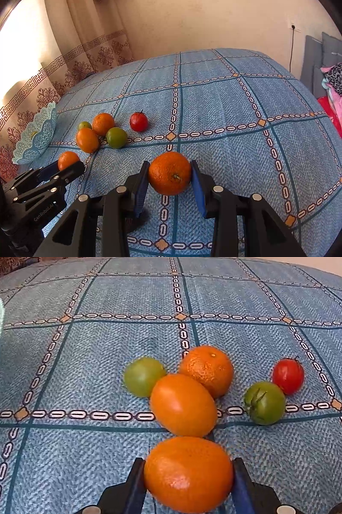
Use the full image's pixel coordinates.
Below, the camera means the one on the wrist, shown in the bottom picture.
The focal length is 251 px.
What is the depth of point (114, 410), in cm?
17.1
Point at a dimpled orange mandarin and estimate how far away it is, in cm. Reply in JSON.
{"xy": [206, 370], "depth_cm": 16.5}
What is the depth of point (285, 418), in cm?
17.8
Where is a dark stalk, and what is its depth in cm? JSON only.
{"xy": [255, 401], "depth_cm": 15.9}
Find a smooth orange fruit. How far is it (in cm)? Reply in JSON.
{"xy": [183, 405], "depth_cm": 14.4}
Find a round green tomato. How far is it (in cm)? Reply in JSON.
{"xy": [144, 375], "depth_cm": 16.2}
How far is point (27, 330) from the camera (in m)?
0.227
